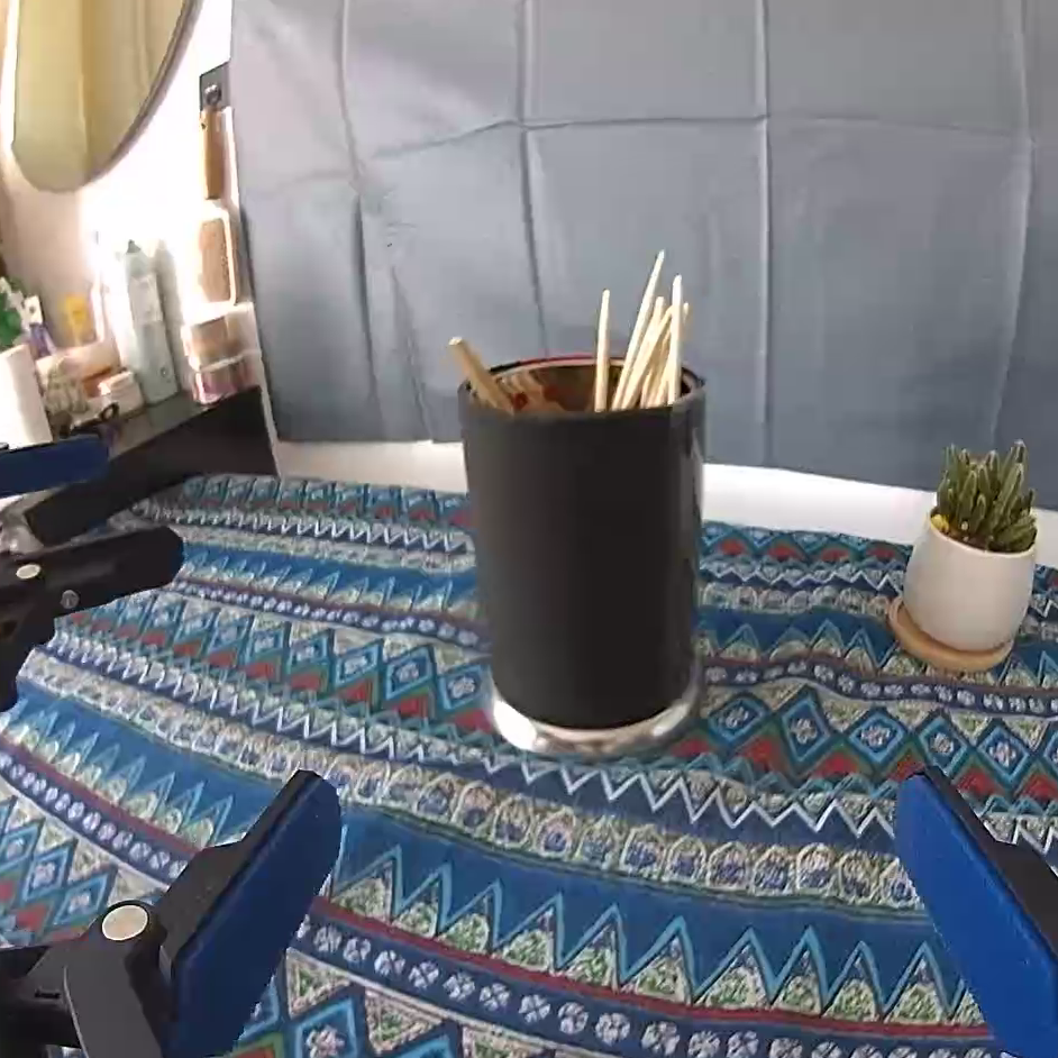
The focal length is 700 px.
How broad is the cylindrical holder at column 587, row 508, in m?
0.096

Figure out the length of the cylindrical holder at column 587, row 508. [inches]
7.6

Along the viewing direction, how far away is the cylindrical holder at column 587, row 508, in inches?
10.5

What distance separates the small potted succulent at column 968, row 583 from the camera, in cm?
34.4

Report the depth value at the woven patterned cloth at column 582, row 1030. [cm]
20.3

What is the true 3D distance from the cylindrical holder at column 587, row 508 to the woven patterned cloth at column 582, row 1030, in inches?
7.6

